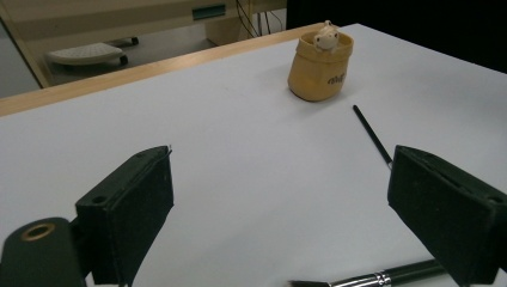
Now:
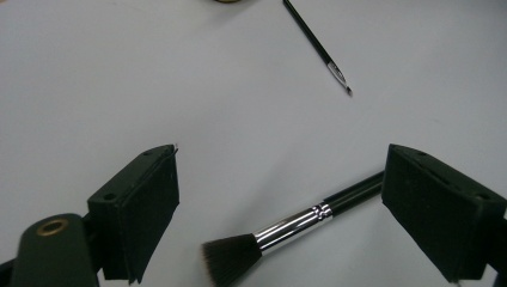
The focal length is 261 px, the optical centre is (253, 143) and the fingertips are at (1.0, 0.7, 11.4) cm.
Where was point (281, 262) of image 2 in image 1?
out of view
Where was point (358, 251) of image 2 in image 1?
out of view
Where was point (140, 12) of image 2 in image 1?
[243, 98]
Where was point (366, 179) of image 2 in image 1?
[419, 262]
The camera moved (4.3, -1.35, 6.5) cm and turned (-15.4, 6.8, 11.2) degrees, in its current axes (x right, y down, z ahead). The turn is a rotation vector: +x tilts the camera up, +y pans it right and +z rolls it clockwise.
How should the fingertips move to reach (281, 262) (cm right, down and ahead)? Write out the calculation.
Match in image 1: out of view, so can't triangulate
Depth: about 14.3 cm
Right of the camera = (x - centre x) * depth / focal length = (281 - 253) * 14.3 / 261 = 1.5 cm
Down from the camera = (y - centre y) * depth / focal length = (262 - 143) * 14.3 / 261 = 6.5 cm
Offset = (right, down, depth) - fingertips = (1.5, 6.5, 14.3) - (1.0, 0.7, 11.4) = (0.5, 5.8, 2.9) cm
Between the fingers? no
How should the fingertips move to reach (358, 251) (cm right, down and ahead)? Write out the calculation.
Match in image 1: out of view, so can't triangulate
Depth: about 14.6 cm
Right of the camera = (x - centre x) * depth / focal length = (358 - 253) * 14.6 / 261 = 5.9 cm
Down from the camera = (y - centre y) * depth / focal length = (251 - 143) * 14.6 / 261 = 6.0 cm
Offset = (right, down, depth) - fingertips = (5.9, 6.0, 14.6) - (1.0, 0.7, 11.4) = (4.9, 5.3, 3.2) cm
Between the fingers? no
